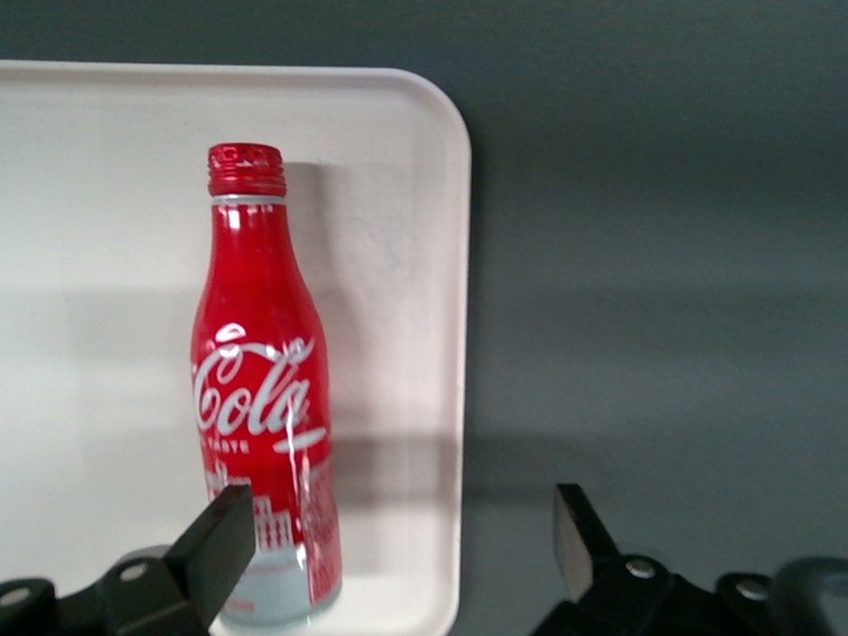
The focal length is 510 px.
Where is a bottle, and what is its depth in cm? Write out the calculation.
Location: (263, 384)
Edge pixels: (192, 388), (327, 378)
Span in pixels = √((327 - 192)² + (388 - 378)²) = 135 px
Physical span ≈ 4.8 cm
Depth = focal length · physical span / span in pixels = 510 · 4.8 / 135 = 18.1 cm
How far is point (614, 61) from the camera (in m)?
0.214
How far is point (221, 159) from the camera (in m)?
0.175
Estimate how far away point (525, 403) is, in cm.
23.5
